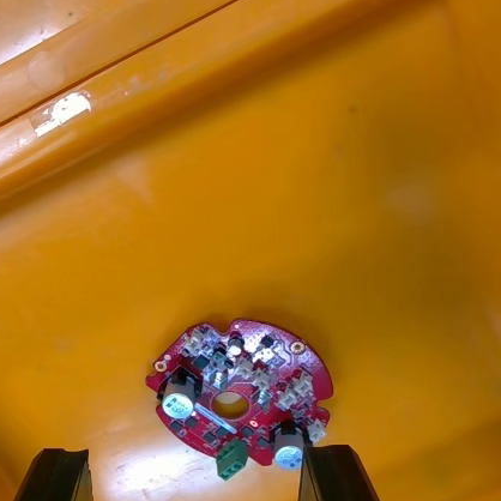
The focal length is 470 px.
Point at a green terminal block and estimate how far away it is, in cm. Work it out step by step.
Location: (234, 457)
Endpoints: (218, 472), (246, 444)
Apparent size = sqrt((246 - 218)**2 + (472 - 444)**2) = 40 px
Actual size ~ 2.0 cm
Distance = focal length * actual size / apparent size = 470 * 2.0 / 40 = 23.5 cm
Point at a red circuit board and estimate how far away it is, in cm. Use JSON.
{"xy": [276, 376], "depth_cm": 23.2}
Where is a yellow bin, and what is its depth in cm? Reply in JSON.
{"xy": [116, 118], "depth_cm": 15.0}
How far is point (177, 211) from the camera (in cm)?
22.4
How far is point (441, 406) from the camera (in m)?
0.254
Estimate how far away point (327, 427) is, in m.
0.257
